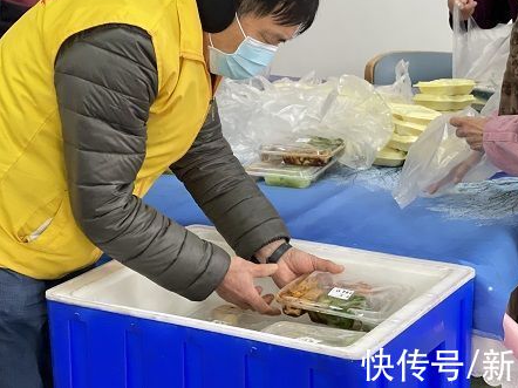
**If I'm looking through this camera, how far away is the yellow food box at (444, 101)?**
Maybe 3.72 metres.

**If you measured the plastic food container at (342, 300) with a tape, what would you get along its longest side?**
That's around 0.25 metres.

